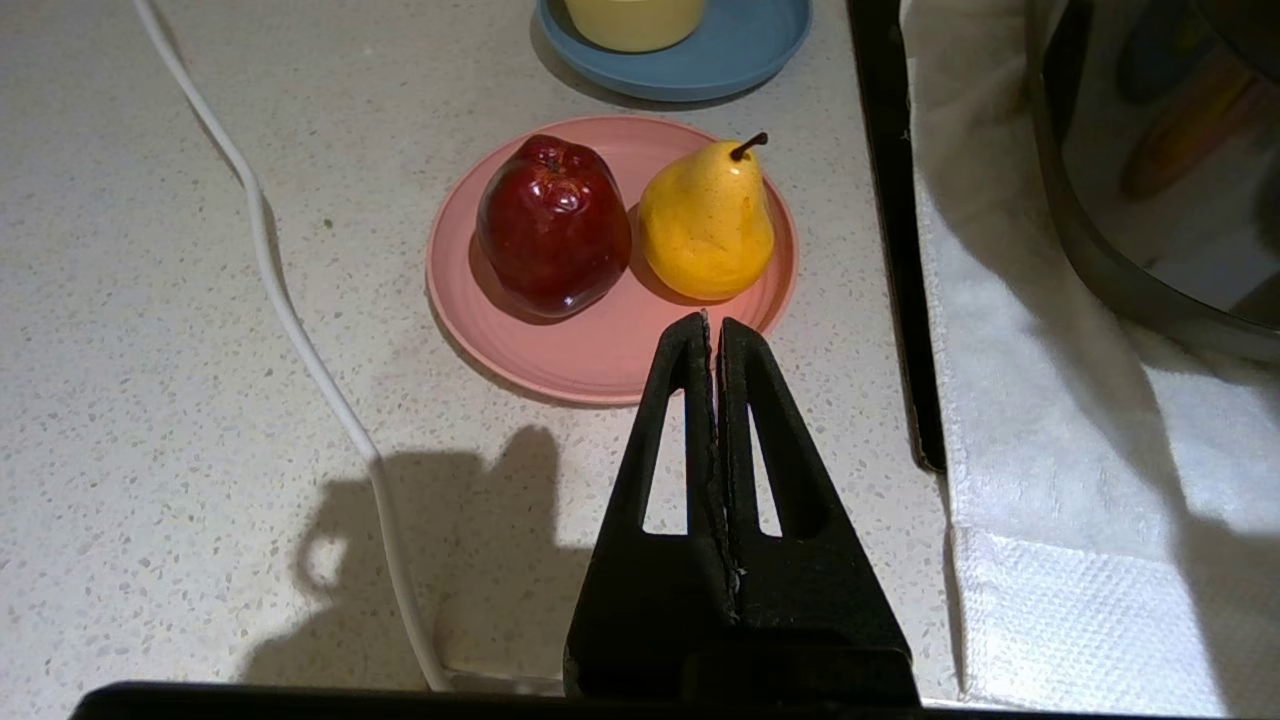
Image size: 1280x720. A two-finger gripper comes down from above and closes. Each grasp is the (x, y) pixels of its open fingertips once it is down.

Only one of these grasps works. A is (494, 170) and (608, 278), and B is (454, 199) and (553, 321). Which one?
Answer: A

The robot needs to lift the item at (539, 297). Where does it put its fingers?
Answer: [[460, 222], [635, 230]]

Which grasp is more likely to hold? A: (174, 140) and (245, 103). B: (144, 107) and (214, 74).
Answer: A

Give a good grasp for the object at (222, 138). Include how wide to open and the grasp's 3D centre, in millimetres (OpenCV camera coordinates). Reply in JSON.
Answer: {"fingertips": [[189, 132], [233, 113]], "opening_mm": 29, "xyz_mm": [-278, -158, 412]}

